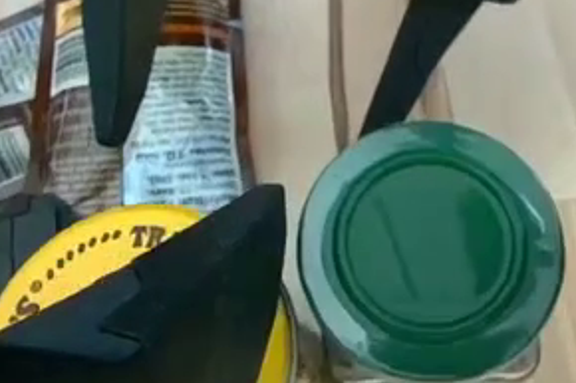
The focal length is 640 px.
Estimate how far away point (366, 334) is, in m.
0.091
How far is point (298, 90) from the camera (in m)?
0.242
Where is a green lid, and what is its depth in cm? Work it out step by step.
Location: (430, 227)
Edges: (431, 124), (431, 380)
Size in the image = 380 - 124 = 256 px
True size ≈ 3.7 cm
Distance = focal length × true size / size in the image = 640 × 3.7 / 256 = 9.2 cm
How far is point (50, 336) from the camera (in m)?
0.059
